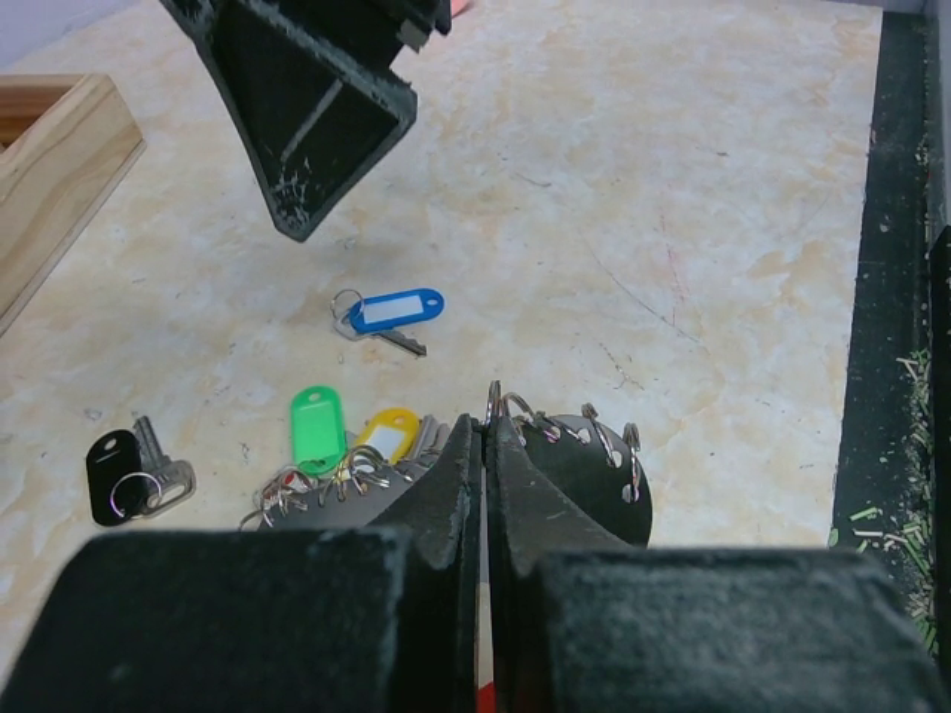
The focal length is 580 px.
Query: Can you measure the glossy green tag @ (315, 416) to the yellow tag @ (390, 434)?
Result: 4 cm.
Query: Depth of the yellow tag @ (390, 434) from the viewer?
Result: 25 cm.
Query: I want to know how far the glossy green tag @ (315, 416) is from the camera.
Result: 25 cm.
